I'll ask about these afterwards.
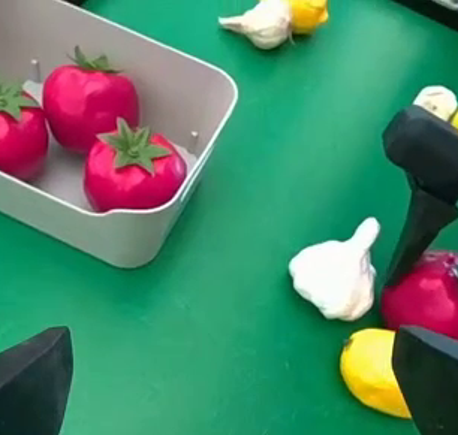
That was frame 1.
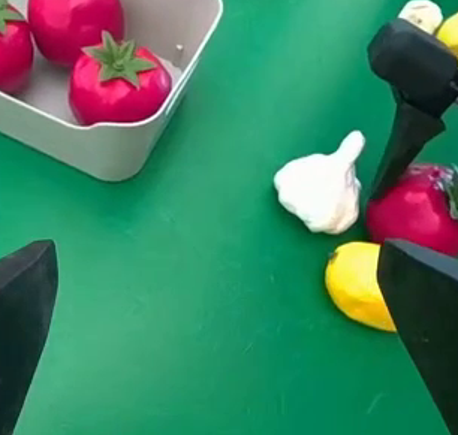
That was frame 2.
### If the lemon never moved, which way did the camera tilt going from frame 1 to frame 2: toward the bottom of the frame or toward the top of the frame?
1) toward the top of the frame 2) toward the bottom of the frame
2)

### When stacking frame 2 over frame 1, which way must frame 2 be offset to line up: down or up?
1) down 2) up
1)

